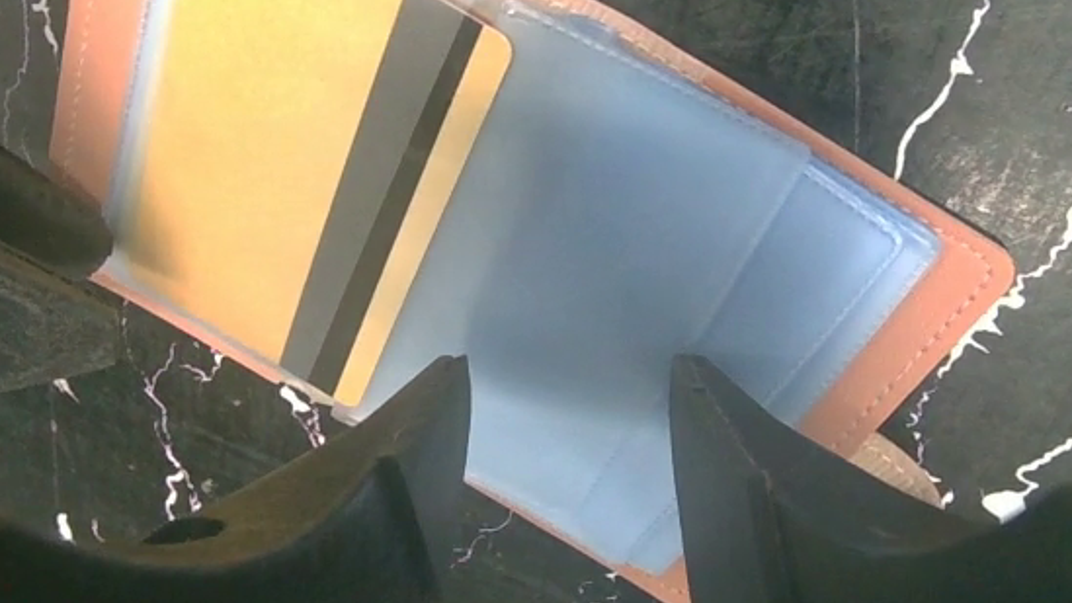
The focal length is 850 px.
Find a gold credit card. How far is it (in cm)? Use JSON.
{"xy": [321, 80], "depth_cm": 14.6}
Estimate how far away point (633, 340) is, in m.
0.15
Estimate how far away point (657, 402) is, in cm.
15.9
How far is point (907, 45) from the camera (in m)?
0.12
